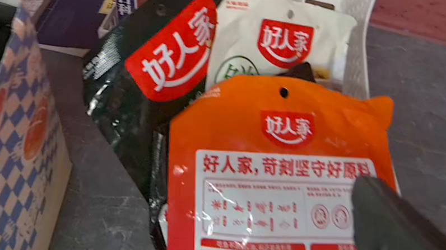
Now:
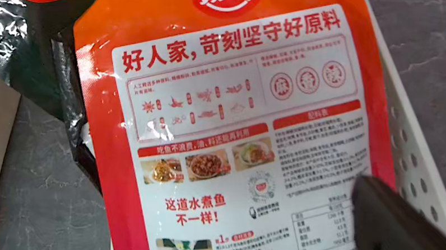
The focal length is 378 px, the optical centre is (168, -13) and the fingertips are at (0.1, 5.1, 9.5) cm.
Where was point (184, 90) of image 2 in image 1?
[246, 198]
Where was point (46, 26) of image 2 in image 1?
[150, 119]
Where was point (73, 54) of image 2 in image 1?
[167, 146]
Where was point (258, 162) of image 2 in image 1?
out of view
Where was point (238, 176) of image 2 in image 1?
out of view
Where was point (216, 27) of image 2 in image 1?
[276, 153]
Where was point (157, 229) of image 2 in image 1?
out of view
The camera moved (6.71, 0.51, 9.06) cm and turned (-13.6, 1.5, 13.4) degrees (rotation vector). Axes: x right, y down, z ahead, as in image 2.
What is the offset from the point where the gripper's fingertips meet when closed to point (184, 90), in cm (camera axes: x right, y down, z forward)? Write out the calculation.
Same point in image 1: (246, 198)
Lens distortion: small
With the camera's turn undone = (246, 198) rotated by (13.6, -1.5, -13.4) degrees = (262, 73)
Disparity in x = 262 - 184 = 78 px
Pixels from centre = 262 - 168 = 94 px
Depth = (focal length * move right - pixels from centre * move ahead) / disparity = (378 * 6.71 - 94 * 9.06) / 78 = (2536.38 - 851.64) / 78 = 1684.74 / 78 = 21.6 cm
Right of the camera: about 1.0 cm
Down from the camera: about 5.6 cm
From the fingertips = (right, down, depth) - fingertips = (1.0, 5.6, 21.6) - (0.1, 5.1, 9.5) = (0.9, 0.5, 12.1) cm
If I closed now, would that point be between the fingertips? no
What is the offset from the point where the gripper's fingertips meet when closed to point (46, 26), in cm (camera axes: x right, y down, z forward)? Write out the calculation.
Same point in image 1: (150, 119)
Lens distortion: small
With the camera's turn undone = (150, 119) rotated by (13.6, -1.5, -13.4) degrees = (161, 27)
Disparity in x = 161 - 46 = 115 px
Pixels from centre = 161 - 168 = -7 px
Depth = (focal length * move right - pixels from centre * move ahead) / disparity = (378 * 6.71 - (-7) * 9.06) / 115 = (2536.38 - (-63.42)) / 115 = 2599.8 / 115 = 22.6 cm
Right of the camera = (x - centre x) * depth / focal length = (46 - 168) * 22.6 / 378 = -7.3 cm
Down from the camera = (y - centre y) * depth / focal length = (26 - (-13)) * 22.6 / 378 = 2.3 cm
From the fingertips = (right, down, depth) - fingertips = (-7.3, 2.3, 22.6) - (0.1, 5.1, 9.5) = (-7.4, -2.8, 13.1) cm
If I closed now, would that point be between the fingertips? no
